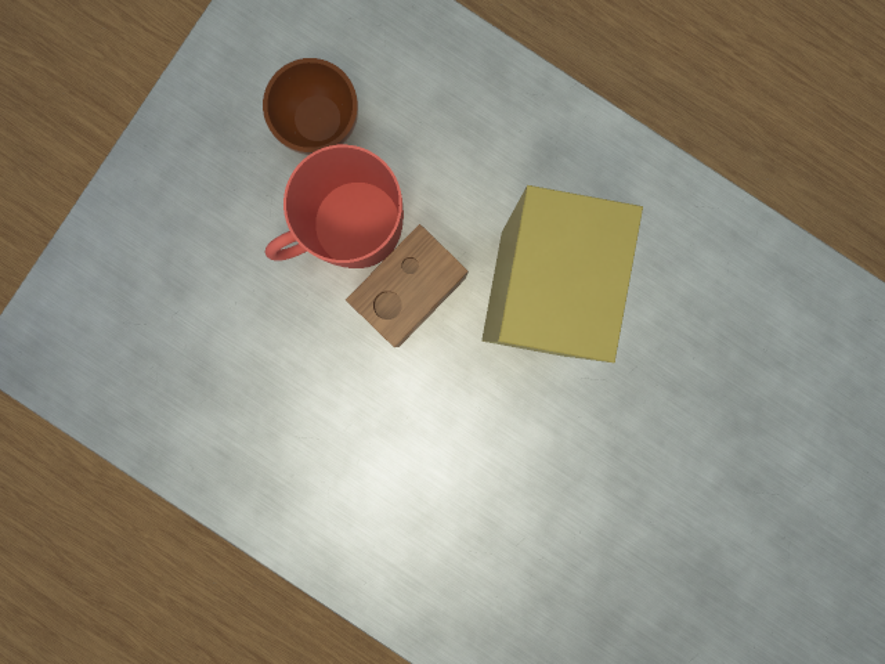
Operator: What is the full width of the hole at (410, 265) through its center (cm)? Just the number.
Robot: 1.5
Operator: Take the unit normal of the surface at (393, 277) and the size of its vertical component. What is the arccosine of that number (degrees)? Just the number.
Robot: 0
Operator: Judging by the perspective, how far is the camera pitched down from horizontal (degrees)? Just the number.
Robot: 89
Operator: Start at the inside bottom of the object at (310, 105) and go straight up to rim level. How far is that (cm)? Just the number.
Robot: 3.4
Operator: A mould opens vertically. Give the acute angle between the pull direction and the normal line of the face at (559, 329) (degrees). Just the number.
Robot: 0
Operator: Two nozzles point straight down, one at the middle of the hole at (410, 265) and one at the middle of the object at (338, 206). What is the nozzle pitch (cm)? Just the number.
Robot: 7.2
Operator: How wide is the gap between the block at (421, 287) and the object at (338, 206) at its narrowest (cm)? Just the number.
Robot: 0.5
